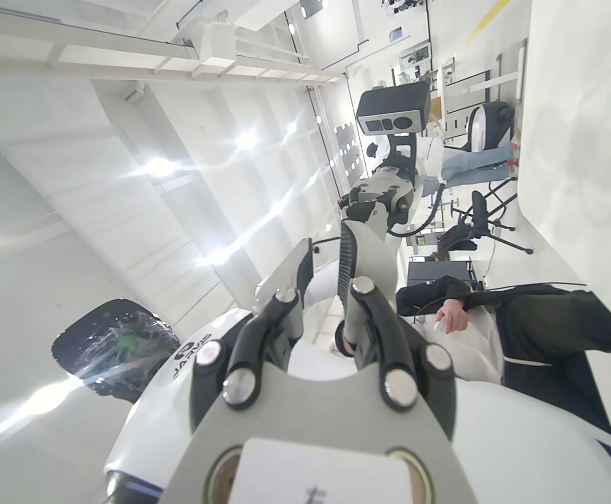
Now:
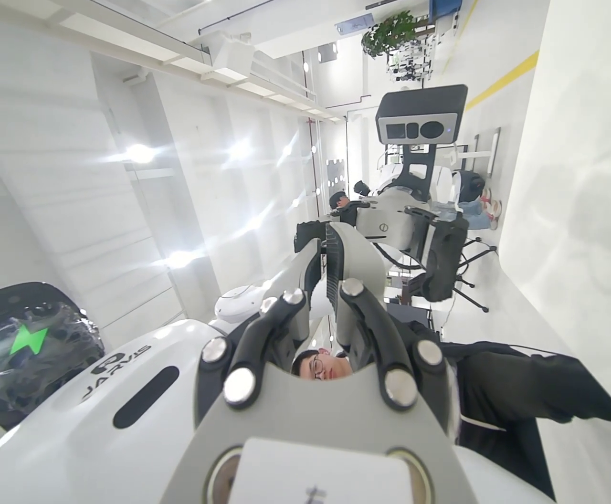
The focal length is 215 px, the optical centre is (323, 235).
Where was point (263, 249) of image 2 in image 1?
[290, 232]
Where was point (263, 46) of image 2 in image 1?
[242, 20]
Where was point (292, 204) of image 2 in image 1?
[308, 182]
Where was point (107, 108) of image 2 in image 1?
[120, 131]
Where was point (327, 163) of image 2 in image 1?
[336, 131]
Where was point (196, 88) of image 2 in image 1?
[190, 87]
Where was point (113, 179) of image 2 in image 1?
[145, 196]
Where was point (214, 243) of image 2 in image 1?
[244, 236]
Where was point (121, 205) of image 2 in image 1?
[159, 218]
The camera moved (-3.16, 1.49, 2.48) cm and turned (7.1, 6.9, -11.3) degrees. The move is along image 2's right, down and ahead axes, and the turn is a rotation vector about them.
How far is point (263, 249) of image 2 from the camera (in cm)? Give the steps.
In image 1: (290, 232)
Lens distortion: small
Corrected for the turn = (290, 232) rotated by (-7.1, -6.9, 11.3) degrees = (261, 250)
Parallax in x = 261 - 263 = -2 px, too small to triangulate
Depth by eye: about 549.3 cm
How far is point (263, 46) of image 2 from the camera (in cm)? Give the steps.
In image 1: (242, 20)
Lens distortion: small
Corrected for the turn = (242, 20) rotated by (-7.1, -6.9, 11.3) degrees = (261, 48)
Parallax in x = 261 - 263 = -2 px, too small to triangulate
Depth by eye: about 412.2 cm
